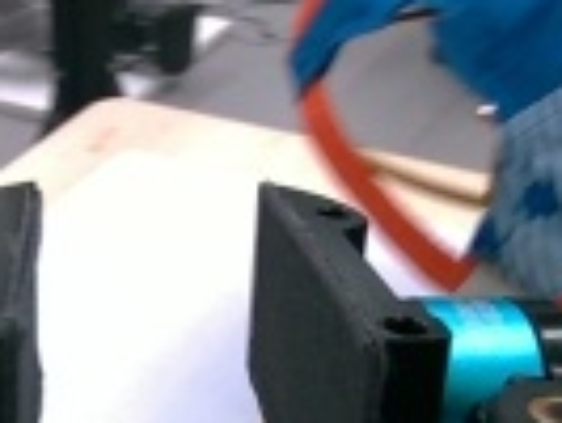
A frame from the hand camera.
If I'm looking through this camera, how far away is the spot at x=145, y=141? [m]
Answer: 0.710 m.
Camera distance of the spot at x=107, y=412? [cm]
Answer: 42.9 cm.
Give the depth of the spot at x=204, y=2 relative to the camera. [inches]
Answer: 107.4 in.
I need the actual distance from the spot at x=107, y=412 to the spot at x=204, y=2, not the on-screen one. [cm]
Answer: 241.2 cm.
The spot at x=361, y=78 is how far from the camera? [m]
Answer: 2.351 m.
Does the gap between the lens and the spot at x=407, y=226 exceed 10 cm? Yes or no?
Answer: Yes.
